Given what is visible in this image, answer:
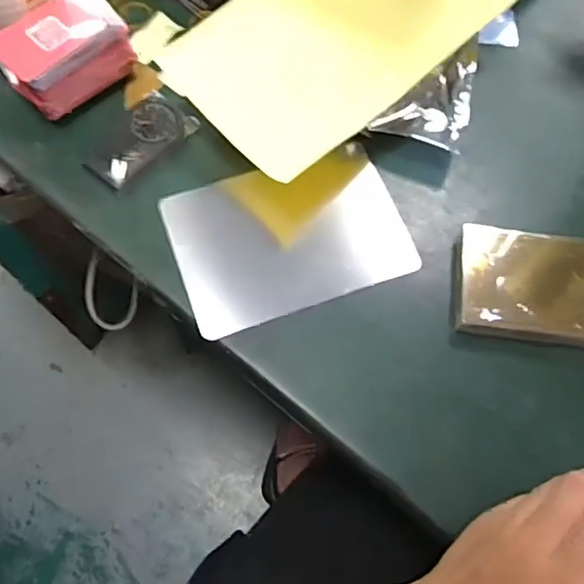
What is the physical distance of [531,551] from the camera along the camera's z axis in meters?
0.283

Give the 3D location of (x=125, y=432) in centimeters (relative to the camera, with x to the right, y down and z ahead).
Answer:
(-32.9, 27.7, 111.8)

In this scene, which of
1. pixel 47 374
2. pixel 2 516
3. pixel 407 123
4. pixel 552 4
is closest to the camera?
pixel 407 123

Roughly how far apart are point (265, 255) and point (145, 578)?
842 mm

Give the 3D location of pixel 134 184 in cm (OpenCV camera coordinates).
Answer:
(-12.7, -8.7, 46.2)

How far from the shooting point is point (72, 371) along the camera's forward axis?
1164 mm

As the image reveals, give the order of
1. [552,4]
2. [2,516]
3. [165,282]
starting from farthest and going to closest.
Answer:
1. [2,516]
2. [552,4]
3. [165,282]

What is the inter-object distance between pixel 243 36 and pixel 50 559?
0.992 m

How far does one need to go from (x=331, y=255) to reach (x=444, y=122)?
0.477ft

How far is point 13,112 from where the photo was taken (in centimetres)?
49.8

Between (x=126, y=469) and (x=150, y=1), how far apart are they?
0.851m

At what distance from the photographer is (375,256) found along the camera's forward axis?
444mm

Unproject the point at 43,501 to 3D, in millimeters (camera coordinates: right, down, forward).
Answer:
(-471, 397, 1072)

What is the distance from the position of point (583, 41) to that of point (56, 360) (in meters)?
1.061

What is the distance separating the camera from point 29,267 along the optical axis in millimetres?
919

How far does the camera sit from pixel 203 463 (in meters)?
1.096

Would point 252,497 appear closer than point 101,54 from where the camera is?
No

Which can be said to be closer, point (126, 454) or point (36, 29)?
point (36, 29)

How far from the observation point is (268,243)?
0.457m

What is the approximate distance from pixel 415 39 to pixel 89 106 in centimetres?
28.3

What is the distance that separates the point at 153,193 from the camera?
0.461 m

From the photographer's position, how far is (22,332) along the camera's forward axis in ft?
3.920

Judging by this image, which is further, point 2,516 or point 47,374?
point 47,374
